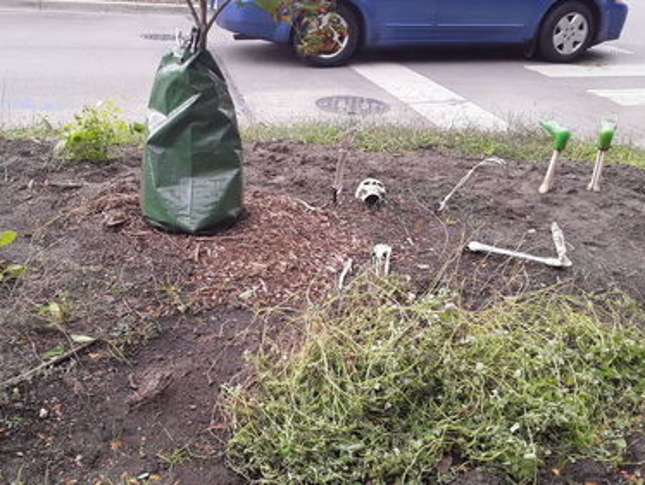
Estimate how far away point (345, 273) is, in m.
3.435
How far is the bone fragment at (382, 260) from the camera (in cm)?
352.3
